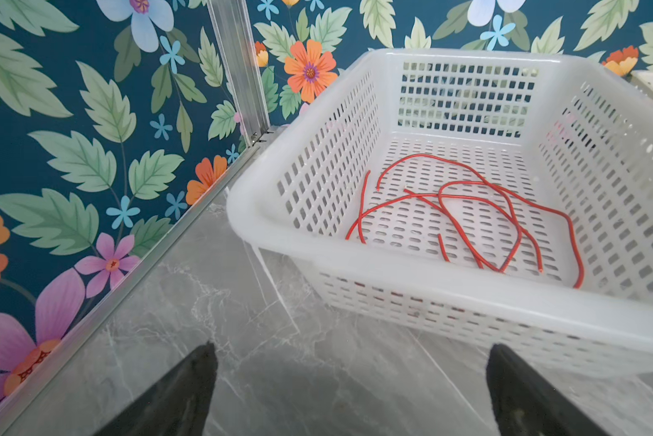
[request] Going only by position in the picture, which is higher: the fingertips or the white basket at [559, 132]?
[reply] The white basket at [559, 132]
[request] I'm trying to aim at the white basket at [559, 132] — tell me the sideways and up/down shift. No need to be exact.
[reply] Right by 9 in and up by 0 in
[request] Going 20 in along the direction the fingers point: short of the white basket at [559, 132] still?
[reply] No
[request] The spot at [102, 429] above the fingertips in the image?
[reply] No
